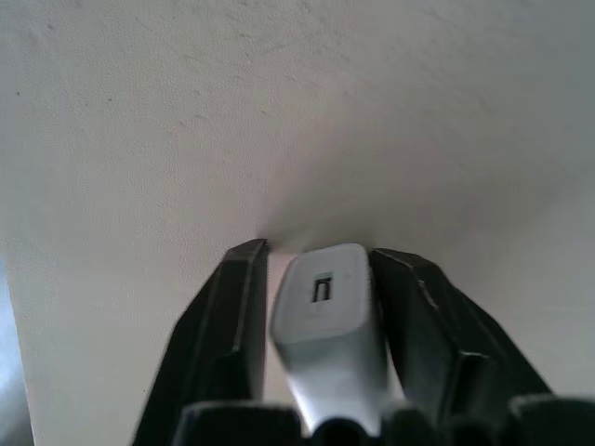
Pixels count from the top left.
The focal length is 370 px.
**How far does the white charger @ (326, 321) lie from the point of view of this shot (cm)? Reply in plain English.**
Looking through the camera, the white charger @ (326, 321) is about 7.9 centimetres away.

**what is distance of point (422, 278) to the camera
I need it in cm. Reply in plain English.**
The camera sees point (422, 278) at a depth of 7.3 centimetres.

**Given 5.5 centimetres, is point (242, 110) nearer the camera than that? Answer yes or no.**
No.

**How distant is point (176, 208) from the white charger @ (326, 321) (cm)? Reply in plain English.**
In the real scene, the white charger @ (326, 321) and point (176, 208) are separated by 5.2 centimetres, point to point.

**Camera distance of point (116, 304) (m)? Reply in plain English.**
The distance from the camera to point (116, 304) is 0.120 metres.

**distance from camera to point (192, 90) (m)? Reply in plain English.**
Point (192, 90) has a depth from the camera of 0.087 metres.

